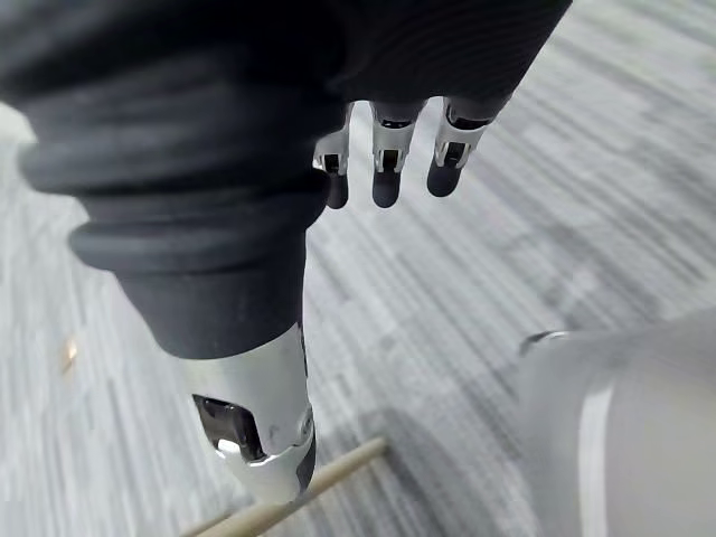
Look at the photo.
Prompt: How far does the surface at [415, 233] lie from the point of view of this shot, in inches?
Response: 26.0 inches.

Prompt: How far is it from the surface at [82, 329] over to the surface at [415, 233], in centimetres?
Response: 122.8 centimetres.

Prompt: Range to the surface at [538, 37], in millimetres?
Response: 73 millimetres.

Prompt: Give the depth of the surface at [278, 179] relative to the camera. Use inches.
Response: 2.1 inches.

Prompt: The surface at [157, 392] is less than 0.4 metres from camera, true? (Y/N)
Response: N.

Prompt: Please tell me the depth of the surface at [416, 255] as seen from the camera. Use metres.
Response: 0.648 metres.

